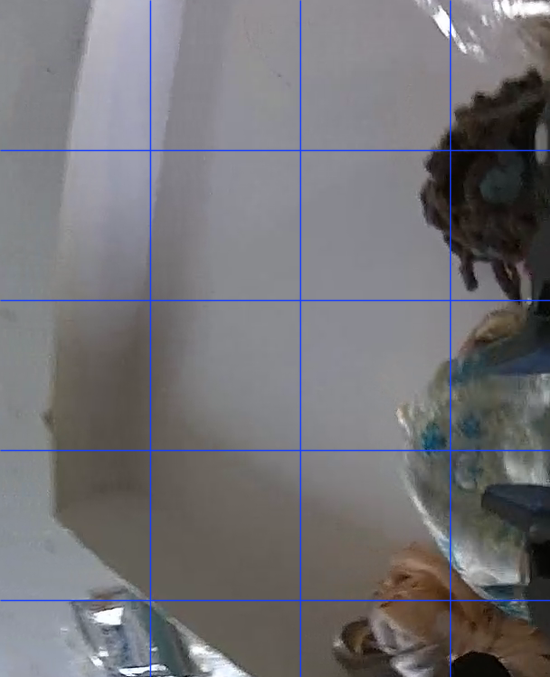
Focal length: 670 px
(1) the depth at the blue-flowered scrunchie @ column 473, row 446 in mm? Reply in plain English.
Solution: Measured from the camera, the blue-flowered scrunchie @ column 473, row 446 is 167 mm away.
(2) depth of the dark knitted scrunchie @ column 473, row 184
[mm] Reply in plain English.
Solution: The dark knitted scrunchie @ column 473, row 184 has a depth from the camera of 159 mm.
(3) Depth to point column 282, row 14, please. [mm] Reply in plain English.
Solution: From the viewpoint of this photo, point column 282, row 14 is 259 mm away.
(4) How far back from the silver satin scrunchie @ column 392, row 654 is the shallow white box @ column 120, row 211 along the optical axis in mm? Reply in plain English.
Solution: Taking the silver satin scrunchie @ column 392, row 654 as the reference, the shallow white box @ column 120, row 211 is farther away by 92 mm.
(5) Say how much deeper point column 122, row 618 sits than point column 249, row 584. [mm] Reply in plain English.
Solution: The range offset of point column 122, row 618 beyond point column 249, row 584 is 81 mm.
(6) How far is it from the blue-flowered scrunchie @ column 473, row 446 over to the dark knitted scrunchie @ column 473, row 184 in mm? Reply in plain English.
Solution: Between the blue-flowered scrunchie @ column 473, row 446 and the dark knitted scrunchie @ column 473, row 184, the distance is 67 mm.
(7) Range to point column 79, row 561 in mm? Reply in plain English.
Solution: Looking through the camera, point column 79, row 561 is about 418 mm away.
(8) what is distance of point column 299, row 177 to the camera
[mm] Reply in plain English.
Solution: The camera sees point column 299, row 177 at a depth of 261 mm.
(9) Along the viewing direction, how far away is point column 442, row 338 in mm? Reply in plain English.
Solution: Point column 442, row 338 has a depth from the camera of 226 mm.
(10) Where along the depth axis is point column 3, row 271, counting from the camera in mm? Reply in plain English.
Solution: The z-distance from the camera to point column 3, row 271 is 442 mm.
